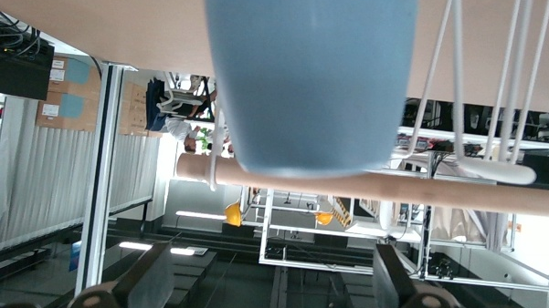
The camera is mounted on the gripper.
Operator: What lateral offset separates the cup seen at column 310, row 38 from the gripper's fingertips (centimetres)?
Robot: Right: 1.5 cm.
